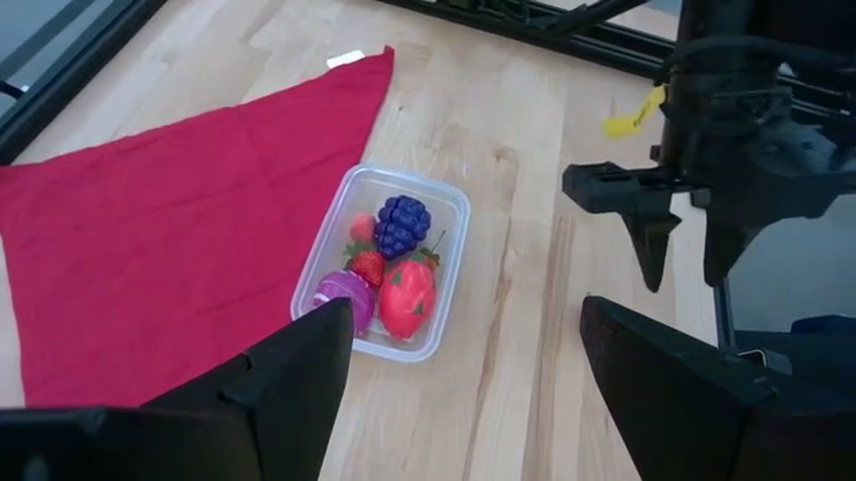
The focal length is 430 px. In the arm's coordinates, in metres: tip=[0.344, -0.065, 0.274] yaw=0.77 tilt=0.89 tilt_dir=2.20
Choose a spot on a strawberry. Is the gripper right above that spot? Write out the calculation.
Strawberry: pixel (367, 262)
Where the gripper would land: (385, 442)
Offset right in the image ≈ -0.026 m
Offset up in the image ≈ 0.144 m
Image right, in the arm's axes = (cos(yaw), sin(yaw)) = (cos(0.77), sin(0.77)) = (0.718, 0.696)
Image up, in the arm's axes = (-sin(yaw), cos(yaw)) = (-0.696, 0.718)
Move = offset right × image right + offset up × image up = -0.026 × (0.718, 0.696) + 0.144 × (-0.696, 0.718) = (-0.119, 0.085) m
Target = tip + move = (0.344, -0.065) + (-0.119, 0.085) = (0.225, 0.020) m
Length of the move = √((-0.119)² + 0.085²) = 0.146 m
Lined up (within 0.02 m)? 0.146 ≥ 0.02, so no
